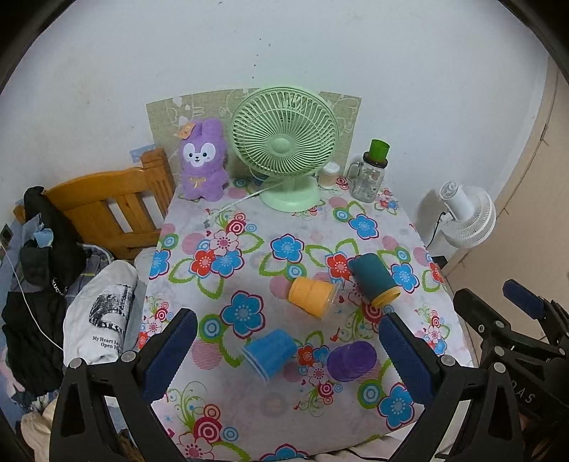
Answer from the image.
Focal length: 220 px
To grasp the orange cup @ (313, 295), the gripper must open about 0.077 meters.
The green desk fan @ (283, 130) has a depth from the camera of 0.355 meters.
